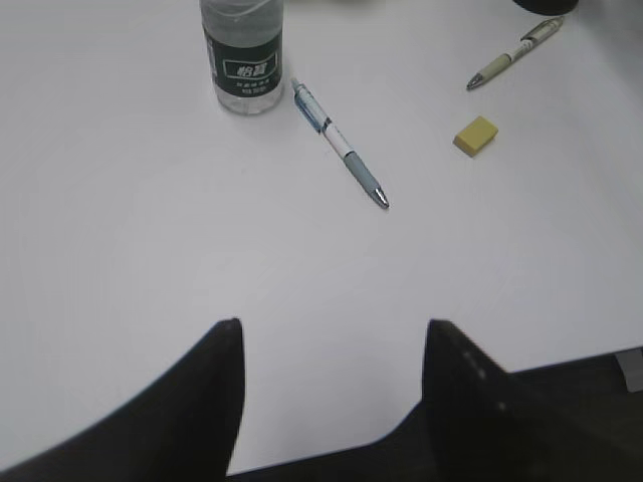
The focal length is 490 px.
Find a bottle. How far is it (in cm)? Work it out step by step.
Location: (242, 29)
Opposite edges: (209, 57), (280, 57)
Size in pixels = 280 - 209 = 71 px
Actual size ~ 5.2 cm
Depth = focal length * actual size / size in pixels = 490 * 5.2 / 71 = 35.9 cm
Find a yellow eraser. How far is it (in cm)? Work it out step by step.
Location: (480, 131)
Opposite edges: (462, 149), (490, 121)
Size in pixels = sqrt((490 - 462)**2 + (149 - 121)**2) = 40 px
Actual size ~ 3.5 cm
Depth = focal length * actual size / size in pixels = 490 * 3.5 / 40 = 42.9 cm
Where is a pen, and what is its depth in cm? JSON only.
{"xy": [311, 109], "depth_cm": 42.1}
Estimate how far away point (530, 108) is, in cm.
44.8
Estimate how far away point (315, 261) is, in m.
0.364
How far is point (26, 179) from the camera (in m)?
0.381
